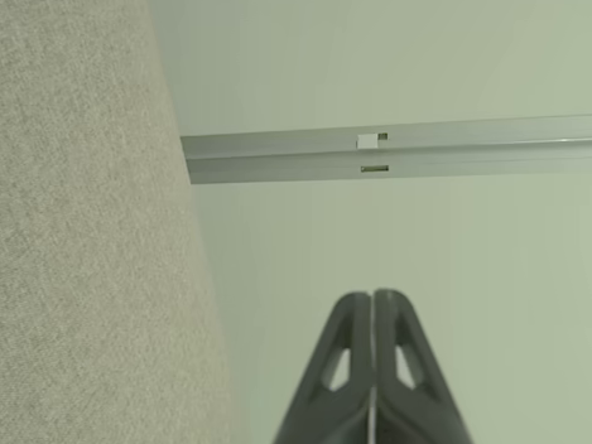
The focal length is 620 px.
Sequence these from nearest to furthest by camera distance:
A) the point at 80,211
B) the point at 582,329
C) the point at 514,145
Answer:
the point at 80,211 < the point at 514,145 < the point at 582,329

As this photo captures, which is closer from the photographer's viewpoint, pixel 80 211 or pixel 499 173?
pixel 80 211

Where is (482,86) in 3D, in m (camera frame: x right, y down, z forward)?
(0.210, -0.153, 0.677)

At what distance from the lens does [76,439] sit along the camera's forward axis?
26.7cm

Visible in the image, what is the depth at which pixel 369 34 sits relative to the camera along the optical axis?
68.1 centimetres

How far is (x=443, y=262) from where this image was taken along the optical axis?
786mm

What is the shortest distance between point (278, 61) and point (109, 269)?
1.525 feet

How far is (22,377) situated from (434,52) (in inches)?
22.25

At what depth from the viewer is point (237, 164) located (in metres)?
0.785

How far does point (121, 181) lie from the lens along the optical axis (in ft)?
1.062

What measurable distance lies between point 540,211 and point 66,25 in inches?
23.36

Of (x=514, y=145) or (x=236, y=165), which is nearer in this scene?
(x=514, y=145)

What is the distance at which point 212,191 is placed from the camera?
807 mm

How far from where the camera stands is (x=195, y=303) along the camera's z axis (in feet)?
1.413

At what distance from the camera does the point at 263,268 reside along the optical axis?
2.783ft

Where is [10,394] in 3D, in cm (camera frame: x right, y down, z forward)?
(-10.4, 6.3, 22.9)

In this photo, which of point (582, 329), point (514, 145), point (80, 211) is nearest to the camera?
point (80, 211)

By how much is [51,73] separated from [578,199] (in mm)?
617

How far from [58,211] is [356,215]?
55.5 centimetres

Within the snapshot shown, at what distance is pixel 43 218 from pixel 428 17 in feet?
1.710

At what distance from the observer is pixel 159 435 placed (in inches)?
13.75

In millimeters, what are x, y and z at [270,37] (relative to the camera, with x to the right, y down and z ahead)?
(-25, -206, 702)

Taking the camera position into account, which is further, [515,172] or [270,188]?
[270,188]
